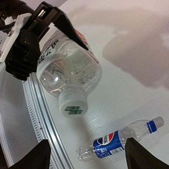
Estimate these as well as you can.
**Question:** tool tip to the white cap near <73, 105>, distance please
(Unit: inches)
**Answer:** 1.7 inches

